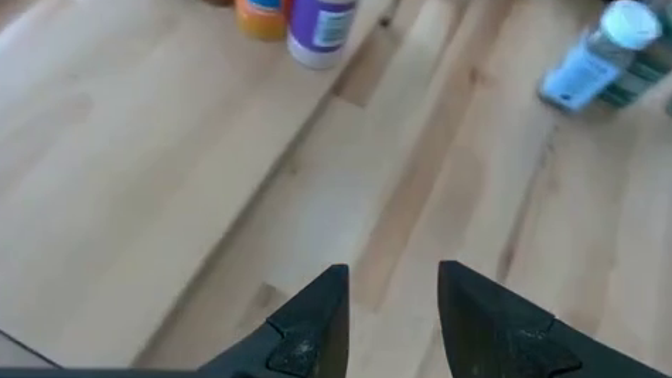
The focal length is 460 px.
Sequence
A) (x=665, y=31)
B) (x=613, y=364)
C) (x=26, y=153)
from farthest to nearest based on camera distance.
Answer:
(x=665, y=31), (x=26, y=153), (x=613, y=364)

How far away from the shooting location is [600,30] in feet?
1.295

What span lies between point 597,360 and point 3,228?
32.2 cm

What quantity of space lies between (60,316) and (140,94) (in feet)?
0.521

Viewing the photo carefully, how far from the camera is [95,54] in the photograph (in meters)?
0.339

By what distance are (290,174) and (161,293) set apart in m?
0.143

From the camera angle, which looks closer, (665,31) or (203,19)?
(203,19)

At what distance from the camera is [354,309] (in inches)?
13.52

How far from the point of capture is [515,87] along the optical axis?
47.3 centimetres

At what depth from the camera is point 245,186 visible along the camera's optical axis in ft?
1.057

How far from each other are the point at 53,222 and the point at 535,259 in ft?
1.203

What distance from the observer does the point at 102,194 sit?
0.982 ft

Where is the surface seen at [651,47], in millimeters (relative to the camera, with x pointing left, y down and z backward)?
(-291, -131, -416)

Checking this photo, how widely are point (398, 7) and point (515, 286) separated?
0.306 m

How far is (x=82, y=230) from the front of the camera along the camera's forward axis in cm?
28.8

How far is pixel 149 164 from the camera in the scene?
31.4 centimetres

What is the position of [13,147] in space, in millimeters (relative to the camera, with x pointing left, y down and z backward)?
(209, -26, -300)

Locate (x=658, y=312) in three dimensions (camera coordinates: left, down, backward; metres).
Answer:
(-0.288, 0.110, -0.395)

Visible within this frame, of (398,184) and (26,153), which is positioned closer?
(26,153)

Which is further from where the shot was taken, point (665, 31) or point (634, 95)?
point (634, 95)

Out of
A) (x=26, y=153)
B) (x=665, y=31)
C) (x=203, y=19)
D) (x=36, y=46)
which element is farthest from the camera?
(x=665, y=31)

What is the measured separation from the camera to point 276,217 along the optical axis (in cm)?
36.2
